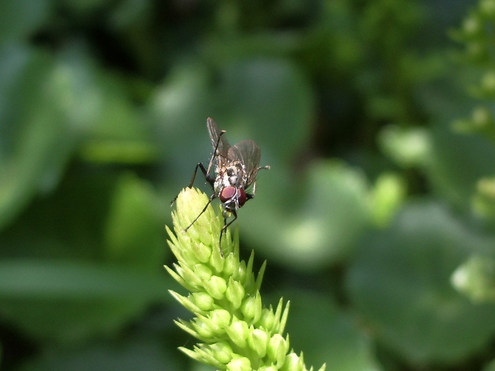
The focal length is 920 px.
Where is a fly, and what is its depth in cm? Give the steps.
Position in the image: (228, 174)
Edge pixels: (222, 255), (225, 131)
Size in pixels = √((225 - 222)² + (255 - 131)²) = 124 px
Real size ≈ 1.1 cm
Depth = focal length × real size / size in pixels = 920 × 1.1 / 124 = 8.2 cm
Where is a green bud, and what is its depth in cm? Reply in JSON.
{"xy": [234, 292], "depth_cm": 6.5}
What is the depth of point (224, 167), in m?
0.083
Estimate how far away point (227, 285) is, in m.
0.066
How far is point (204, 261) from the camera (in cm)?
6.6
